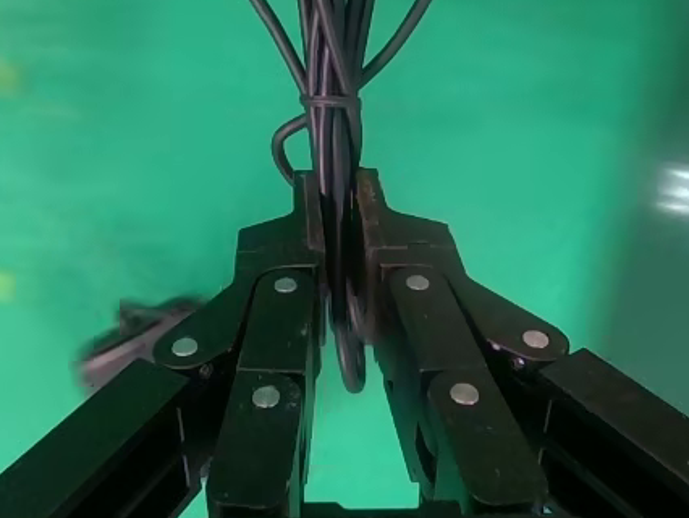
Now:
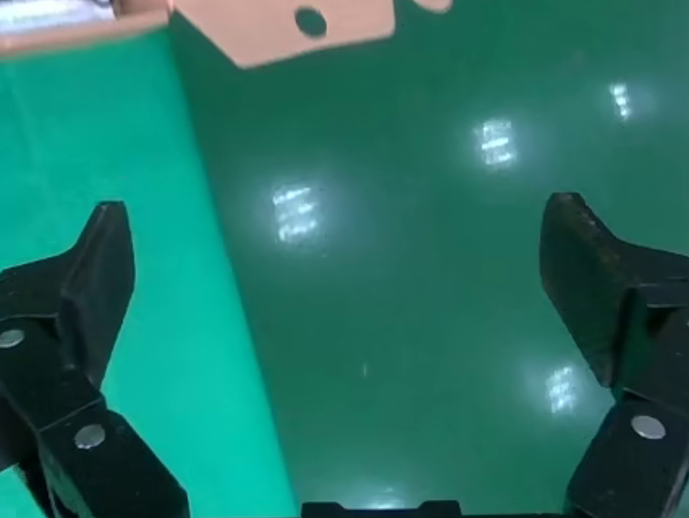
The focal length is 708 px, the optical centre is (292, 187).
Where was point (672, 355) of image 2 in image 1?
on the gripper
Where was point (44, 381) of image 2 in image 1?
on the gripper
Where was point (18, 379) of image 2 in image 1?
on the gripper
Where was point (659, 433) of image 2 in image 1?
on the gripper
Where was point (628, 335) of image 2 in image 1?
on the gripper
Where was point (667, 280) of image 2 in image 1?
on the gripper
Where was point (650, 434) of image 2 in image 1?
on the gripper
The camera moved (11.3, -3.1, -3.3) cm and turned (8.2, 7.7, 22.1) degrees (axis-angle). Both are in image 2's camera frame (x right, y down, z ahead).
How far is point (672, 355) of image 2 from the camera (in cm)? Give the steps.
Same point in image 1: it moves with the camera, so can't triangulate
Depth ≈ 9.6 cm
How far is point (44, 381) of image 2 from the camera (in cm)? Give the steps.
Same point in image 1: it moves with the camera, so can't triangulate
Depth ≈ 9.5 cm
